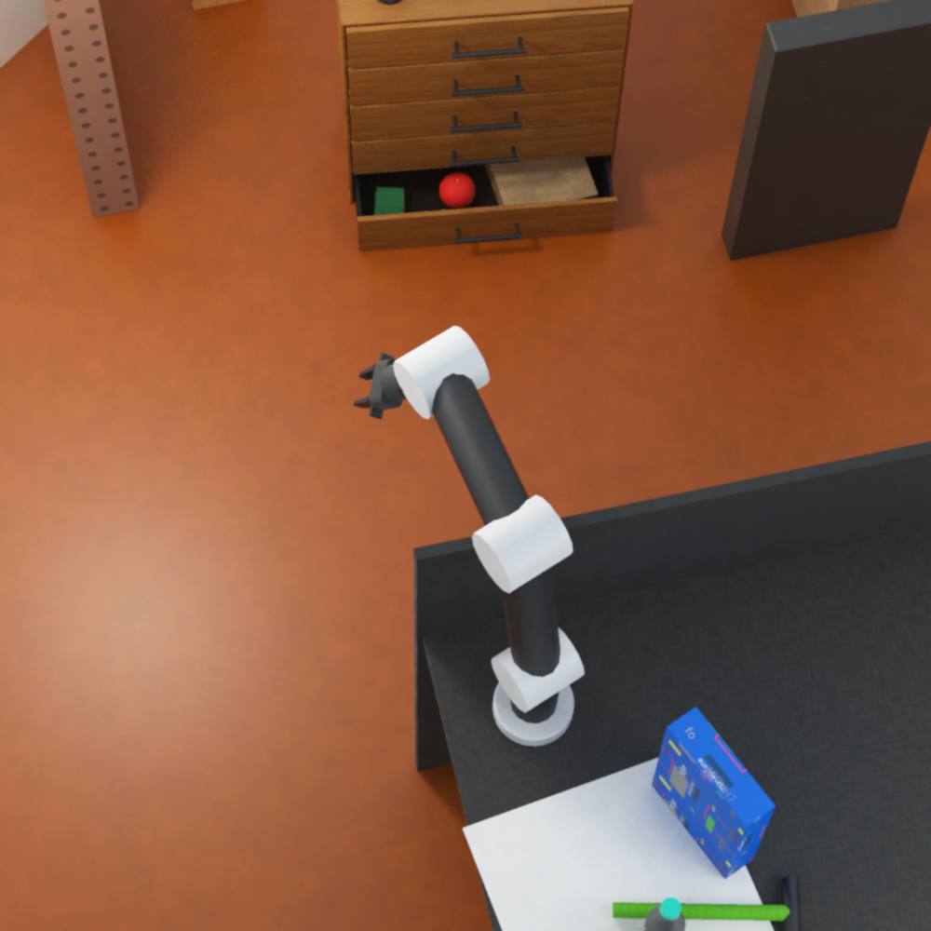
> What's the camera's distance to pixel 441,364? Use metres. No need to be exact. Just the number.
3.7
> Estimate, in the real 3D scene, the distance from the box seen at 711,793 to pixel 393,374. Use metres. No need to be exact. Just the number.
0.8
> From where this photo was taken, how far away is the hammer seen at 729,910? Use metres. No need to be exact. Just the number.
3.9
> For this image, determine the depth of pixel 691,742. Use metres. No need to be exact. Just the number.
3.7
